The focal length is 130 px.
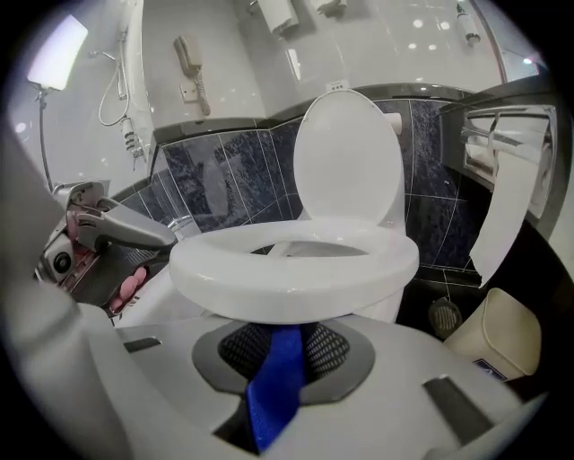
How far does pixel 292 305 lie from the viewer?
62 mm

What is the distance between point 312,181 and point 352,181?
138mm

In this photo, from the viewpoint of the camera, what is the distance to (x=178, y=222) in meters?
0.659

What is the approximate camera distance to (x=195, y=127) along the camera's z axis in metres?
0.358

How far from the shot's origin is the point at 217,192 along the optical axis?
0.489 meters

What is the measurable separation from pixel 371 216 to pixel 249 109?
739 millimetres

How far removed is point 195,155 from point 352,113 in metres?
0.532

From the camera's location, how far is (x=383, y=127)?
0.271 m

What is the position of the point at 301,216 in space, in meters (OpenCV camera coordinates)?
(0.063, -0.080, 0.623)

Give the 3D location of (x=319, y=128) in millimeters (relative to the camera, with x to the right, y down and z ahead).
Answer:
(103, -341, 374)

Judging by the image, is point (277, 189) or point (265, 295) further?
point (277, 189)

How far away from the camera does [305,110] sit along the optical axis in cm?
51.0

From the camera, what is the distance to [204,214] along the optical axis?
457mm

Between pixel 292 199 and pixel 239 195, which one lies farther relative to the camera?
pixel 292 199

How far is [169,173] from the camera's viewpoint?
343 mm

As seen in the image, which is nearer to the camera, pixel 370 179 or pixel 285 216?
pixel 370 179

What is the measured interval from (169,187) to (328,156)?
58.8 centimetres

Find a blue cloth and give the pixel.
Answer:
[274,375]
